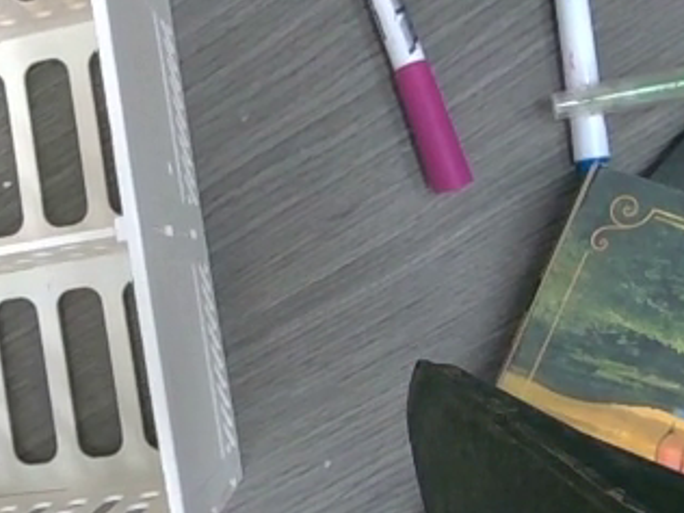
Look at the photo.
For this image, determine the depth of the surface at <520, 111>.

0.313 meters

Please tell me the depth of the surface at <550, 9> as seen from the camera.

0.313 meters

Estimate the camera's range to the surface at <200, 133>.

0.315 meters

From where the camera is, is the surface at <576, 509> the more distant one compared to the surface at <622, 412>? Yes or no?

no

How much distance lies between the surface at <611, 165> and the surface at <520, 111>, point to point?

0.032 meters

